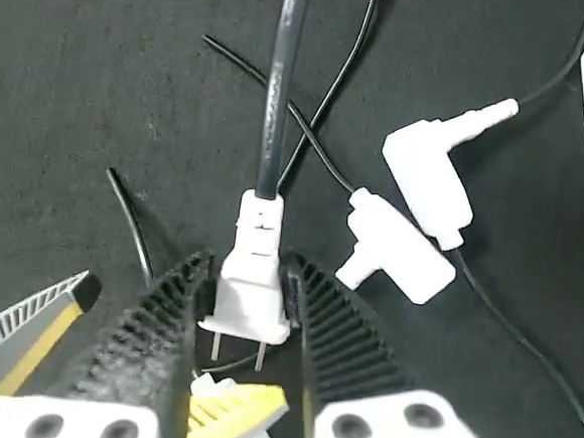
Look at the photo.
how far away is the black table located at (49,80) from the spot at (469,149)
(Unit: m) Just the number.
0.250
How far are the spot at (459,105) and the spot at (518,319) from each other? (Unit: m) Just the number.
0.103
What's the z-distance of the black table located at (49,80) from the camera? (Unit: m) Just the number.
0.281
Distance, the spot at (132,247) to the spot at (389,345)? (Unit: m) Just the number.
0.197
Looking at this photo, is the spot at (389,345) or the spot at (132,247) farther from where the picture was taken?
spot at (132,247)
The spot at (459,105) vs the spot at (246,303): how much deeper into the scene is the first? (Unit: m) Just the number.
0.096
